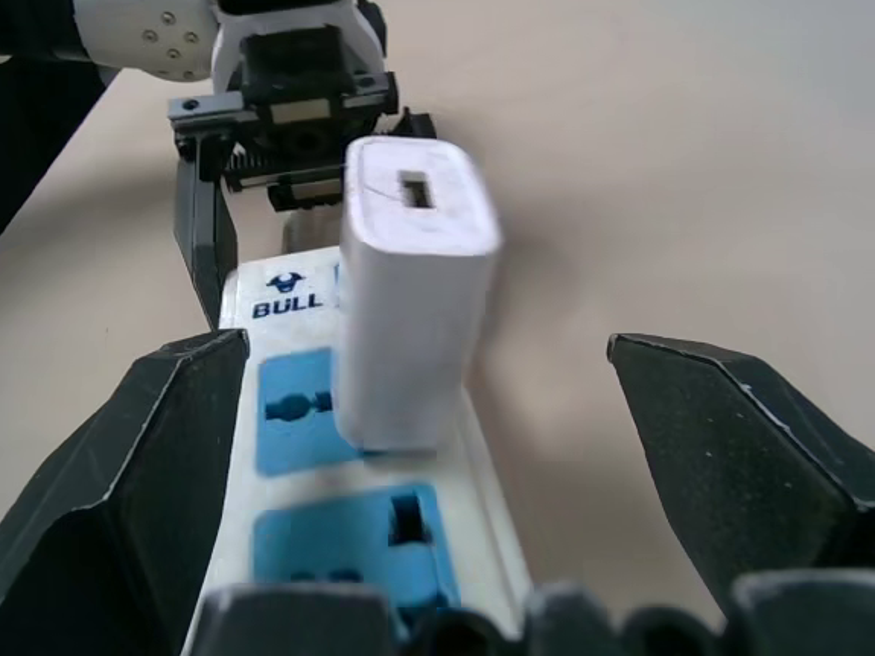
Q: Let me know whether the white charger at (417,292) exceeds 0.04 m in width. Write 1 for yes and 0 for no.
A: 0
